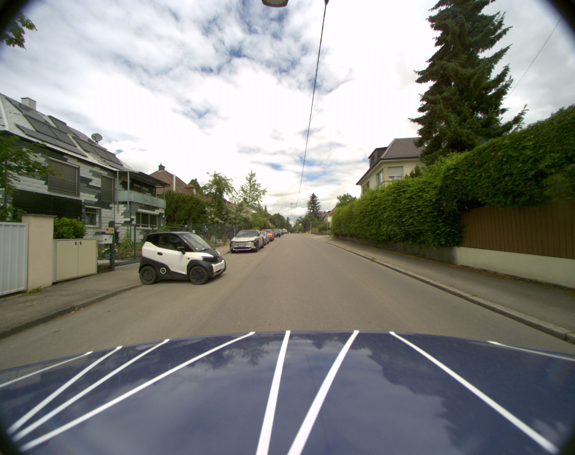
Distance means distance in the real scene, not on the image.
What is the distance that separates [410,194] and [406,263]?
296 centimetres

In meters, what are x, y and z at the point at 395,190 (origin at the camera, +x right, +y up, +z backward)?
(5.19, 1.92, -9.82)

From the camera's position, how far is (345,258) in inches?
452

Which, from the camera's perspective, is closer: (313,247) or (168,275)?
(168,275)

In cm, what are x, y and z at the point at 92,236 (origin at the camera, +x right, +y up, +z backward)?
(-644, -20, -663)

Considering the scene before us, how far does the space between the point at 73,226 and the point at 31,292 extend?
83.0 inches

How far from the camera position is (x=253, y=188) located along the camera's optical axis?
32.5 metres

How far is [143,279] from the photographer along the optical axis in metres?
5.93

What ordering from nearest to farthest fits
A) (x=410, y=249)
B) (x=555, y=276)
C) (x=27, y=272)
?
(x=555, y=276), (x=27, y=272), (x=410, y=249)

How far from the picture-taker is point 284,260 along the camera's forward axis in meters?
10.7

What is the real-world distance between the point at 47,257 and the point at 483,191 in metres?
11.3

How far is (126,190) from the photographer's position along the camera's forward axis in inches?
735

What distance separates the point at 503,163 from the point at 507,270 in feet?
8.97

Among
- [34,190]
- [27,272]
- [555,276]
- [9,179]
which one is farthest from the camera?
[34,190]

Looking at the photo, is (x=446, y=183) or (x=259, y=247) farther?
(x=259, y=247)

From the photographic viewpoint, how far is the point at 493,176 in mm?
4757

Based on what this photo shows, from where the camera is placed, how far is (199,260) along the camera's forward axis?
19.2 ft

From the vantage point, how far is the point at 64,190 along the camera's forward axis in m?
13.7

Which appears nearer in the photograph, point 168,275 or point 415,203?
point 168,275

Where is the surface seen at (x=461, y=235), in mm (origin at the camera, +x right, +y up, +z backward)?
(5713, -180, -6658)

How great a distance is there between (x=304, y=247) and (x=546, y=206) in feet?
46.8

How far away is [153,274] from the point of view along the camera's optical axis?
583 centimetres

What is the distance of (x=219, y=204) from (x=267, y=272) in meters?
19.1
